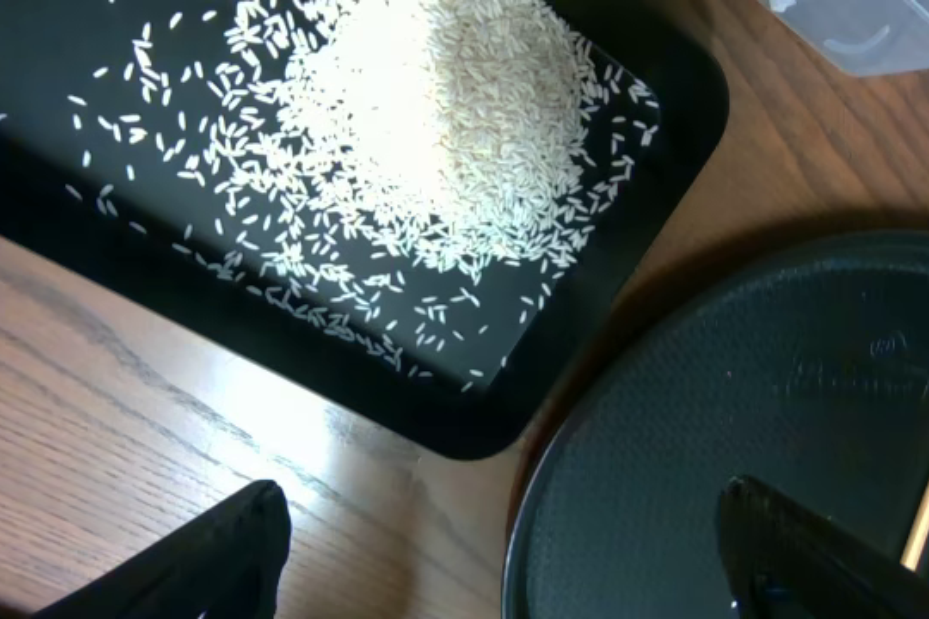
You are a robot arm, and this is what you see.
the black tray at [28, 45] L/R of the gripper: left
remaining end effector advance to the black tray at [28, 45]: 15.6cm
